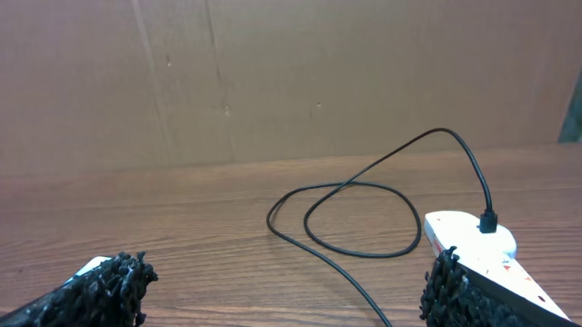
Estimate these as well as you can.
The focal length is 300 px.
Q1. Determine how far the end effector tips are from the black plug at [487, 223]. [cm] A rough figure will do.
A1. Around 27 centimetres.

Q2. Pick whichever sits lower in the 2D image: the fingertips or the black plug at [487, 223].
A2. The fingertips.

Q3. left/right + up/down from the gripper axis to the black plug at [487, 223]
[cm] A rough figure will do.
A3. Right 19 centimetres and down 10 centimetres.

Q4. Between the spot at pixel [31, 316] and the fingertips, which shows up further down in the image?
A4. The spot at pixel [31, 316].

